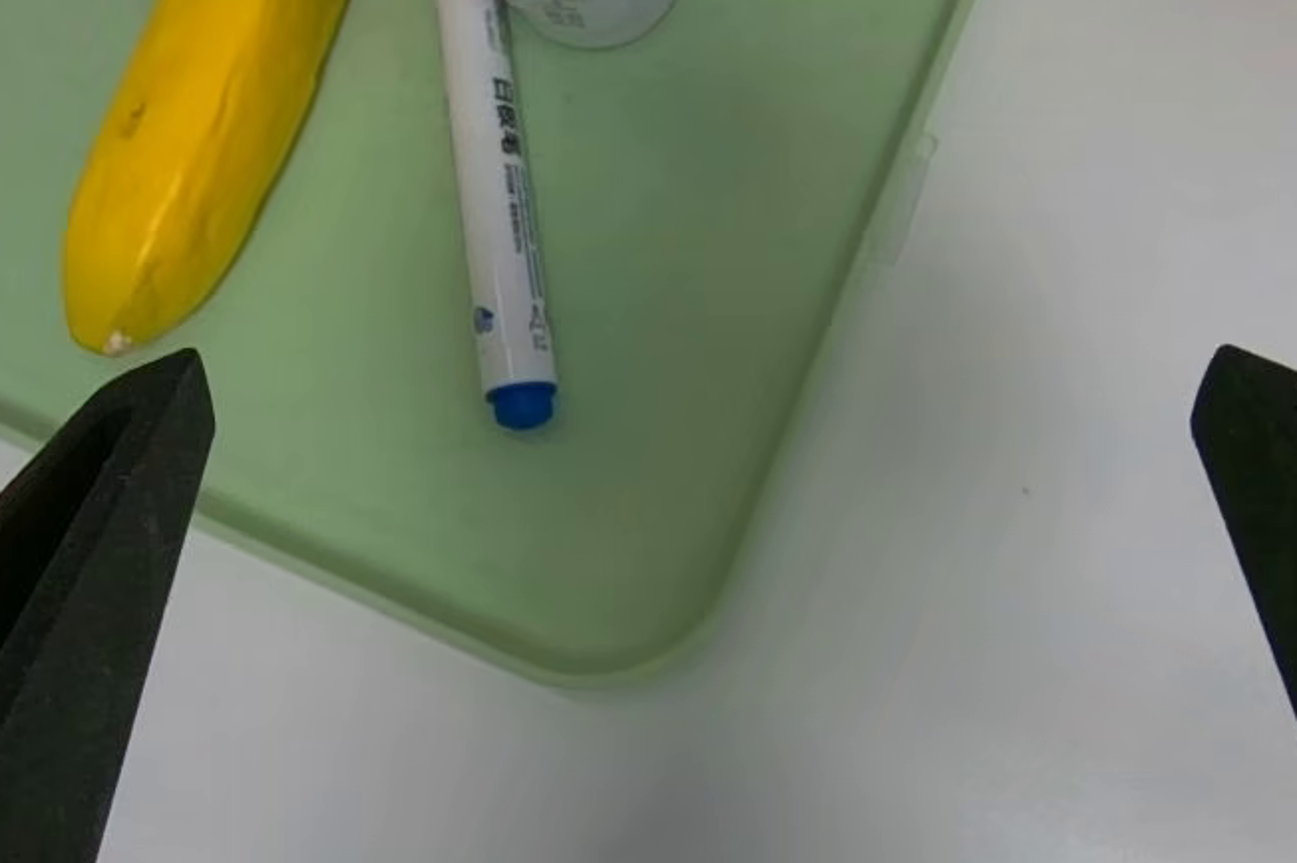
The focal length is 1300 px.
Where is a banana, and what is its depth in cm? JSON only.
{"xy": [219, 82], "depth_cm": 28.5}
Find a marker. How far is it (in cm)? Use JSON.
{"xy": [492, 181], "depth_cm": 28.7}
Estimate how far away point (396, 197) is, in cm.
30.8
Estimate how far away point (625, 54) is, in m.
0.30
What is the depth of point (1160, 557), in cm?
26.1
